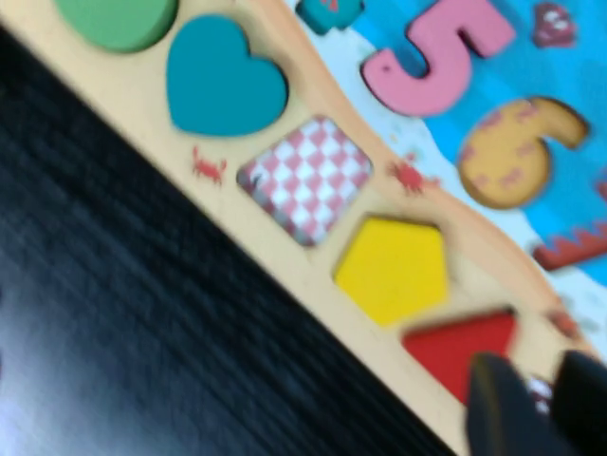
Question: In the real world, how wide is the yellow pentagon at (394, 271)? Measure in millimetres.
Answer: That'd be about 36 millimetres.

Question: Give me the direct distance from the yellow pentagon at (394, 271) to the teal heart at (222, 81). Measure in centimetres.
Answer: ~8.1 centimetres

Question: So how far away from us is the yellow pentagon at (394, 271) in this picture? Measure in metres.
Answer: Estimated at 0.187 metres.

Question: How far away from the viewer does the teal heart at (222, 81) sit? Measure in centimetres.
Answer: Somewhere near 17.5 centimetres.

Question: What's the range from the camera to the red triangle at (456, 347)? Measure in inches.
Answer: 7.5 inches, roughly.

